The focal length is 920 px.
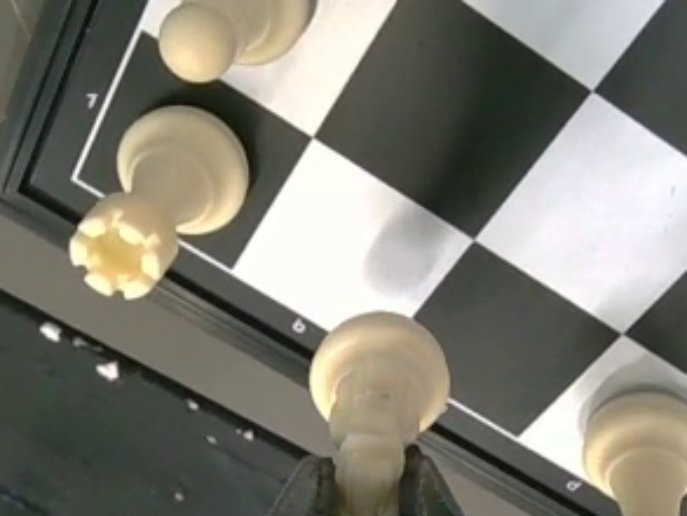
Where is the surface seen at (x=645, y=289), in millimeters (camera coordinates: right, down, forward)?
(58, 6, 172)

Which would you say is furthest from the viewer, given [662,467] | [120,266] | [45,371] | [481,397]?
[45,371]

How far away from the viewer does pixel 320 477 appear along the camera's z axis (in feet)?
0.422

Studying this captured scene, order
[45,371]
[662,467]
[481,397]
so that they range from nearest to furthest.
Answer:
[662,467], [481,397], [45,371]

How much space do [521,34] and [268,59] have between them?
0.138 ft

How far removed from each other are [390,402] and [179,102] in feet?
0.224

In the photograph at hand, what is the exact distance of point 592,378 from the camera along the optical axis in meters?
0.185

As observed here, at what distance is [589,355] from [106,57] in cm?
10.8

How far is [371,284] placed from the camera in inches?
7.23

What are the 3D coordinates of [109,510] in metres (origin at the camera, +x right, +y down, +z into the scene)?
(-0.066, 0.071, 0.257)

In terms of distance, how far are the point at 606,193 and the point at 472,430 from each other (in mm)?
63

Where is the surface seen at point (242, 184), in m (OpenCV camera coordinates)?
(-0.018, -0.013, 0.172)

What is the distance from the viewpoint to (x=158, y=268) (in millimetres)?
146

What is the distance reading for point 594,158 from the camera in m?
0.161

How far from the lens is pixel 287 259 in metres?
0.185

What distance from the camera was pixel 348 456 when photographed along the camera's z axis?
0.454ft

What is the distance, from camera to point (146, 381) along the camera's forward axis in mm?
234

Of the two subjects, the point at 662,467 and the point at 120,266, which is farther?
the point at 662,467

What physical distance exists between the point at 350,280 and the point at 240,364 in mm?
55

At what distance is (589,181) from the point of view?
6.44 inches

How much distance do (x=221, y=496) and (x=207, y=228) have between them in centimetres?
10.2

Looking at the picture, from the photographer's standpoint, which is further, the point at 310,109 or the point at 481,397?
the point at 481,397
